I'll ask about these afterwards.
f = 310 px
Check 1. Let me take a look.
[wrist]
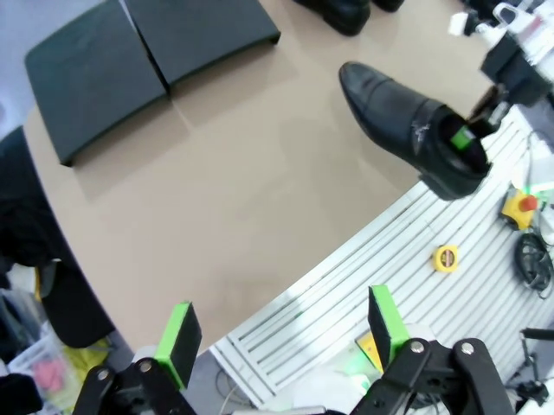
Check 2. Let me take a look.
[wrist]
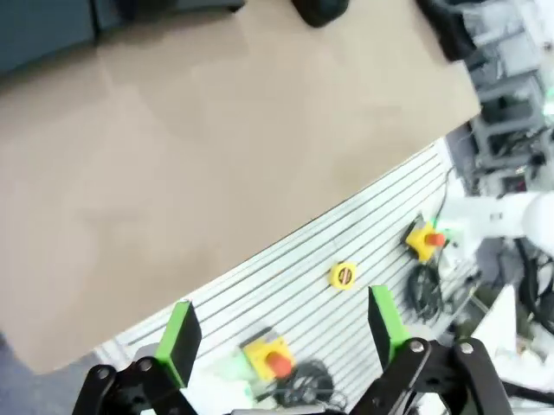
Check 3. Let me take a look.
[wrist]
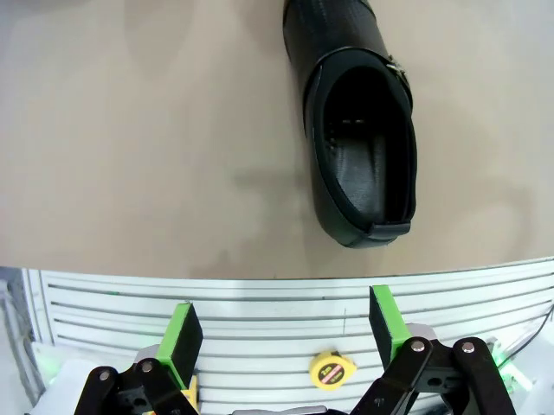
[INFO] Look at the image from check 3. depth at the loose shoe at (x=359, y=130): 20.1 centimetres.
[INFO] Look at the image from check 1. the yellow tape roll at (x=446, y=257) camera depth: 62.3 centimetres.
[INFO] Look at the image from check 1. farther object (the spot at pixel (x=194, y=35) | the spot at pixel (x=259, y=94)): The spot at pixel (x=259, y=94).
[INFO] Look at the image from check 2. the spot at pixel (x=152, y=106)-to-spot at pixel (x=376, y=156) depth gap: 17.8 centimetres.
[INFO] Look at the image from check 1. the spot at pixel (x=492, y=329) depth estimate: 61.8 centimetres.
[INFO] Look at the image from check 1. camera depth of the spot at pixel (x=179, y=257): 47.2 centimetres.
